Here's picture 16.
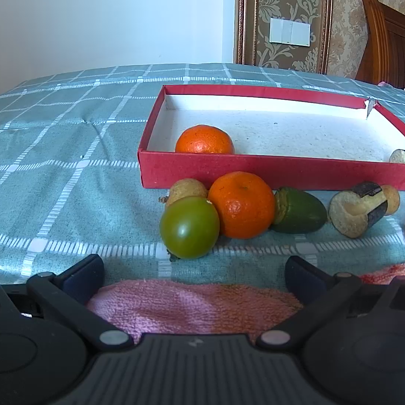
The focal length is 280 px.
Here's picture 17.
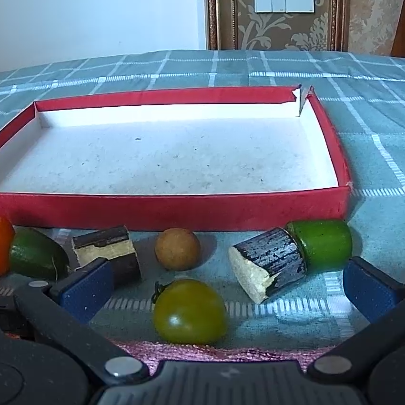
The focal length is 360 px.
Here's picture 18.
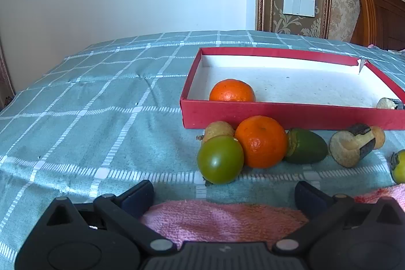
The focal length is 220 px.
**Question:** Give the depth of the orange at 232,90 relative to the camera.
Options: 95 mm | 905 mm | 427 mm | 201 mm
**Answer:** 201 mm

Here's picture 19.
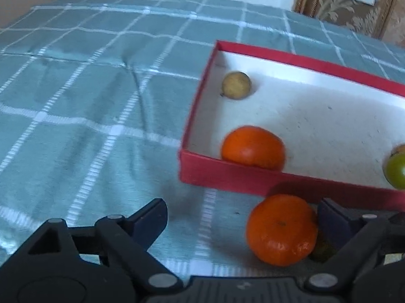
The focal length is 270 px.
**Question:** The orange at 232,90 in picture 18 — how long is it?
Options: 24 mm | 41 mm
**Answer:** 41 mm

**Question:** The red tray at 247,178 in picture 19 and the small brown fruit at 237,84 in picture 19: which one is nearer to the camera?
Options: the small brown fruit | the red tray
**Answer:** the red tray

